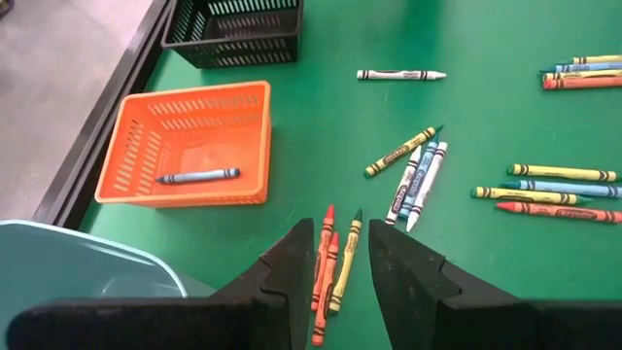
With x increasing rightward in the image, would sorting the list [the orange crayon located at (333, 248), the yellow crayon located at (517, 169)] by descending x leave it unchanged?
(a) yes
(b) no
(b)

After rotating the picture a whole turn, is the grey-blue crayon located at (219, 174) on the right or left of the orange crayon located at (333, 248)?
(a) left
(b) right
(a)

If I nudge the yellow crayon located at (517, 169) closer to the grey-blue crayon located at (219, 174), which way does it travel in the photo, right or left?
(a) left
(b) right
(a)

